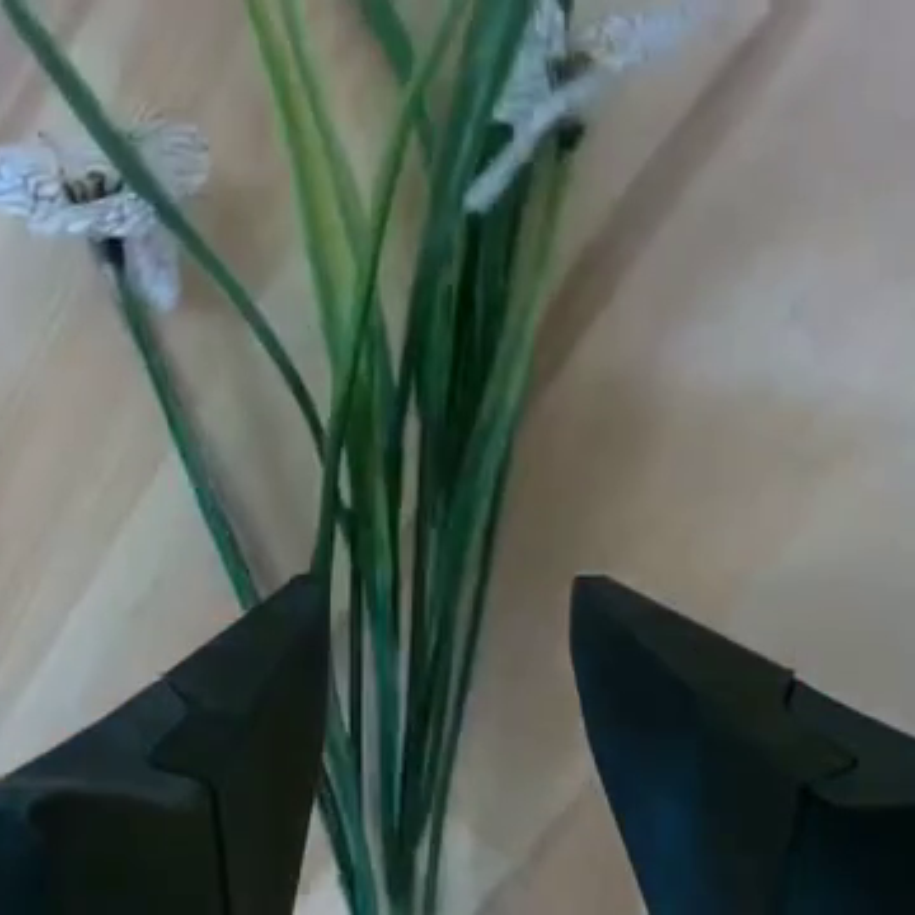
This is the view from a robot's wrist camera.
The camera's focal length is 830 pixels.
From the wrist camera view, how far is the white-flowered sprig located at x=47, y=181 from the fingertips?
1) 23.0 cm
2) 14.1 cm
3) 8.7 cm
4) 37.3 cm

3

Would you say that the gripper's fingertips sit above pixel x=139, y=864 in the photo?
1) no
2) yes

2

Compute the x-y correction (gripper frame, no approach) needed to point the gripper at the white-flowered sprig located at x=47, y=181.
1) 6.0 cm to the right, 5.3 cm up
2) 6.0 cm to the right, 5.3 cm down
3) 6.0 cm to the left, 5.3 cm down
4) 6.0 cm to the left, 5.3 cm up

4

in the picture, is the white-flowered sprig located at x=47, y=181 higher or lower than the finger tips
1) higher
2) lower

1

